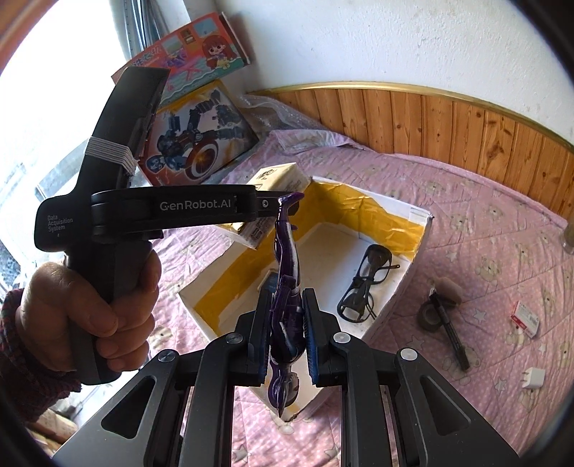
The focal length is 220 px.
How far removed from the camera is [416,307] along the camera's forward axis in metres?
0.289

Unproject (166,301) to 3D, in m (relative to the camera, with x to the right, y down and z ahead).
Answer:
(-0.261, 0.141, 0.428)

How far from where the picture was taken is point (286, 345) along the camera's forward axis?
0.305 ft

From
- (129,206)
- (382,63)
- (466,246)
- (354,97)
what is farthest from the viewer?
(354,97)

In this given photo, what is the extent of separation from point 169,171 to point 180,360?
0.787 metres

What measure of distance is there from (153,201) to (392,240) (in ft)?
1.178

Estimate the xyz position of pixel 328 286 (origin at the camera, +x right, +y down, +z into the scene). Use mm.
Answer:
(76, 81, 363)

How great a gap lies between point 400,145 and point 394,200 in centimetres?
40.1

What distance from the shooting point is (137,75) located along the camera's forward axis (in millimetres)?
74

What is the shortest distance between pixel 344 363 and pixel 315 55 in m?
0.784

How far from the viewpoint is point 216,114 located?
721 millimetres

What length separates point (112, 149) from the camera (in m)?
0.077

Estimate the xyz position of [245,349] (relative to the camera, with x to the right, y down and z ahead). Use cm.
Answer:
(-1.4, 4.1, 7.4)

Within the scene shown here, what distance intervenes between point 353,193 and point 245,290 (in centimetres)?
24.9

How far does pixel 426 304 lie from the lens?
0.913ft

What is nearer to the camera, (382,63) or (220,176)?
(382,63)

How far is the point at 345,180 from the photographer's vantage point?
558 mm

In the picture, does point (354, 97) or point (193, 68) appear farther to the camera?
point (193, 68)

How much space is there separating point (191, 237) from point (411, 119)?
2.306 feet

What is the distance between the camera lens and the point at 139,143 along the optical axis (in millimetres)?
92

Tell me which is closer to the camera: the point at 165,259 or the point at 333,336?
the point at 333,336

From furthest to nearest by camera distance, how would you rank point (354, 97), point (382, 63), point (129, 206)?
point (354, 97) > point (382, 63) > point (129, 206)

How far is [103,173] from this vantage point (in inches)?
3.00
